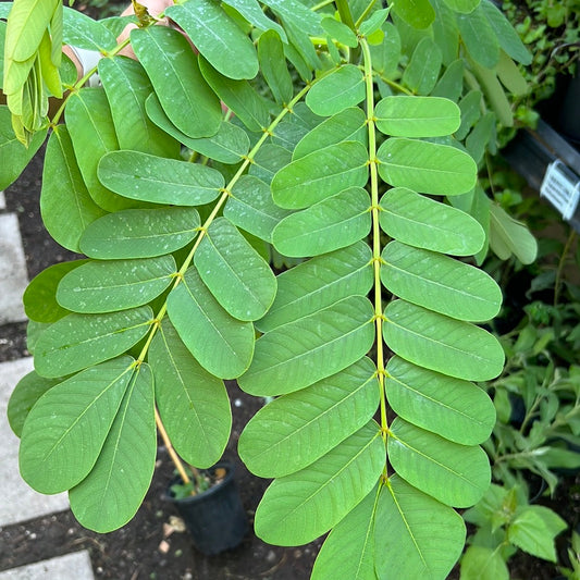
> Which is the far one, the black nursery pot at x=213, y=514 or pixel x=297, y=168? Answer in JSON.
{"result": "black nursery pot at x=213, y=514"}
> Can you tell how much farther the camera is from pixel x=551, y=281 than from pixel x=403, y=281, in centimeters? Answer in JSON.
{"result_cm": 94.1}
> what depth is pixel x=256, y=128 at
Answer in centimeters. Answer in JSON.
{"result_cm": 98.4}
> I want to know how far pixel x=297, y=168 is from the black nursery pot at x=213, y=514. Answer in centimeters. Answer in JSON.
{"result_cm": 101.0}
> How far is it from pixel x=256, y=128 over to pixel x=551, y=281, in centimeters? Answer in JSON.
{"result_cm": 103.6}
